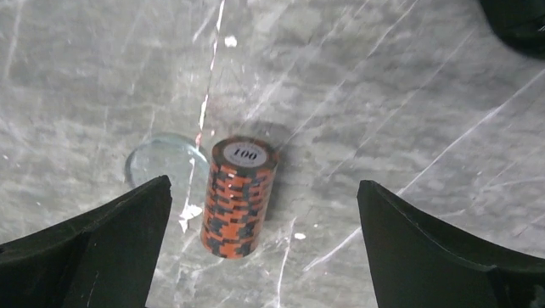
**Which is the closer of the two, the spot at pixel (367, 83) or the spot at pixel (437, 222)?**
spot at pixel (437, 222)

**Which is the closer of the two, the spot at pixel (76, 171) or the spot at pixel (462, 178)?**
spot at pixel (462, 178)

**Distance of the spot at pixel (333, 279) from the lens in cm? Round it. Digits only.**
28

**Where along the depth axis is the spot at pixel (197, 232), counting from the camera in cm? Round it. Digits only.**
28

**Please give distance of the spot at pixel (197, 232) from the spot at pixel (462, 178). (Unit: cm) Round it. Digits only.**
19

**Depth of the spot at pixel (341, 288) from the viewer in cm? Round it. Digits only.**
28

